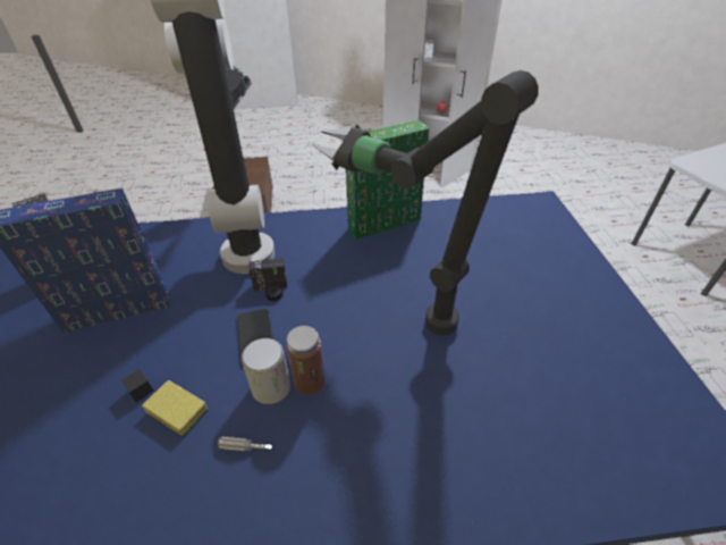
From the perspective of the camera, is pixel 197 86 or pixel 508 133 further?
pixel 197 86

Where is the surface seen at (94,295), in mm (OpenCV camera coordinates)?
(-566, 49, 936)

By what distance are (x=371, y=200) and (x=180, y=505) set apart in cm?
76.4

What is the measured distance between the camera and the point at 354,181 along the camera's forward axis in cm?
106.9

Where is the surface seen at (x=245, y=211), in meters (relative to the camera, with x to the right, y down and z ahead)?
(-0.265, -0.137, 1.001)

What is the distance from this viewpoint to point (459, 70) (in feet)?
7.139

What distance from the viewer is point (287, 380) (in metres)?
0.833

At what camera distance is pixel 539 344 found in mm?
930

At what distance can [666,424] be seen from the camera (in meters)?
0.797

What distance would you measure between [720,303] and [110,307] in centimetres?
230.2

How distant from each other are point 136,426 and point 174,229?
1.958 ft

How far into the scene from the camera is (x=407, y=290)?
1052mm

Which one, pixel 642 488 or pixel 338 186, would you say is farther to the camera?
pixel 338 186

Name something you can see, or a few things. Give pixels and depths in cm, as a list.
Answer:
- sponge (175, 408): 80.2 cm
- can (267, 370): 76.5 cm
- jar (305, 360): 76.8 cm
- box (380, 192): 112.7 cm

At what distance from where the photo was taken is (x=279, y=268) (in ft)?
3.342

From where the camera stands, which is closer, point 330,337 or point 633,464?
point 633,464

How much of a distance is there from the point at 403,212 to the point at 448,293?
39.1cm

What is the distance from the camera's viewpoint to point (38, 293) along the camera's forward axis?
2.916ft
